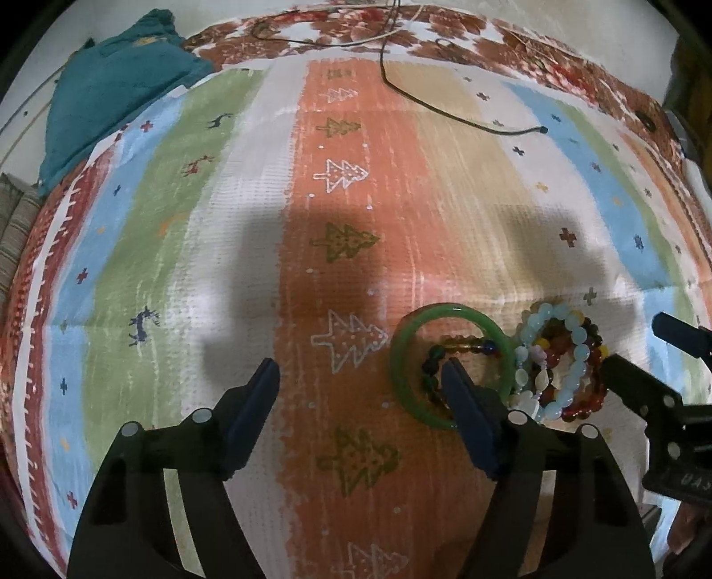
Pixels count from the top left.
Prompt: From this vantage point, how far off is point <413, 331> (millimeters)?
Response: Depth: 155 millimeters.

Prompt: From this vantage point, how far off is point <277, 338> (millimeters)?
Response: Depth: 149 millimeters.

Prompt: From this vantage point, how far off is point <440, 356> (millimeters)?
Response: Depth: 149 millimeters.

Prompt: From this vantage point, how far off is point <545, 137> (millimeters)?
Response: Depth: 247 millimeters.

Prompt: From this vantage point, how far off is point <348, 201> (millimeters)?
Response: Depth: 189 millimeters.

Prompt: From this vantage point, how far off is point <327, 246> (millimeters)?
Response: Depth: 173 millimeters.

